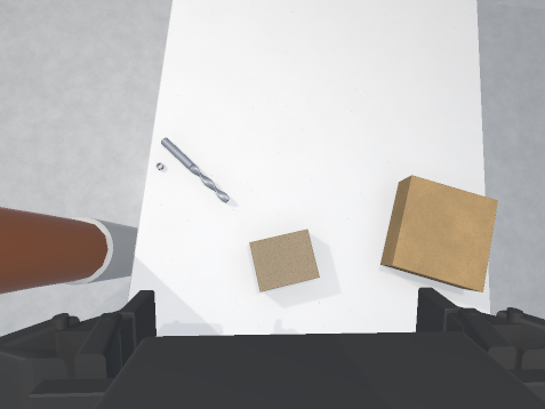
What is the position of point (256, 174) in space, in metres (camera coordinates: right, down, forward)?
(-0.024, -0.045, 0.452)

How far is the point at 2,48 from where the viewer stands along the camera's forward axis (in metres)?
1.389

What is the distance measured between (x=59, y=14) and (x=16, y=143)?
25.29 inches

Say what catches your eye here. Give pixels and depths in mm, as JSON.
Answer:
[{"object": "box", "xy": [283, 259], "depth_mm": 407}]

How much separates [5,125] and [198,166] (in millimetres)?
1399

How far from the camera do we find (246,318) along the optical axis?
0.419 metres

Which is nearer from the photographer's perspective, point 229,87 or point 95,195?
point 229,87

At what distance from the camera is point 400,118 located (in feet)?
1.560

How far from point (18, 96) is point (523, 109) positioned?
2332mm

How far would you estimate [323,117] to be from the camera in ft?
1.545

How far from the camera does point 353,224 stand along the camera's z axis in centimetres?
44.5

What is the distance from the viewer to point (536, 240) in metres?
1.338

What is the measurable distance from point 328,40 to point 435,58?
0.591 ft

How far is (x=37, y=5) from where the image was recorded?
143.0 centimetres

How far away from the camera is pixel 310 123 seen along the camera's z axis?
0.468 meters

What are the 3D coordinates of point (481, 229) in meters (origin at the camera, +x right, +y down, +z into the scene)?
(0.284, 0.033, 0.407)

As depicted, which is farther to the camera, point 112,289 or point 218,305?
point 112,289

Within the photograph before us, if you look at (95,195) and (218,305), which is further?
(95,195)
